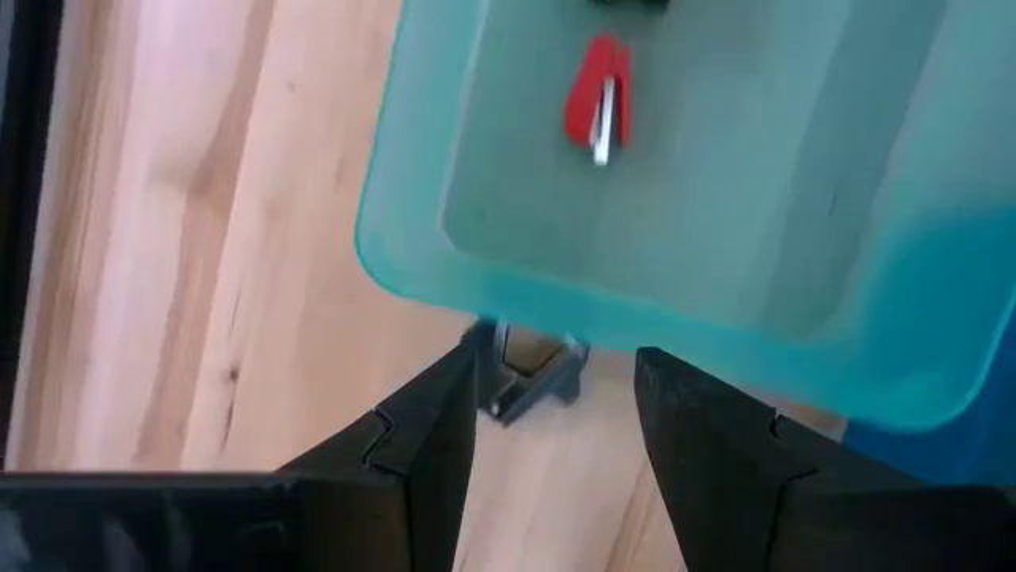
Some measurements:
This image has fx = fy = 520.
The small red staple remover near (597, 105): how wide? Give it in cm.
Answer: 2.3 cm.
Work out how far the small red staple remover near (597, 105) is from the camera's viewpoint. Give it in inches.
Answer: 7.6 in.
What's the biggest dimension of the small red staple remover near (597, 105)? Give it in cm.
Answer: 4.6 cm.
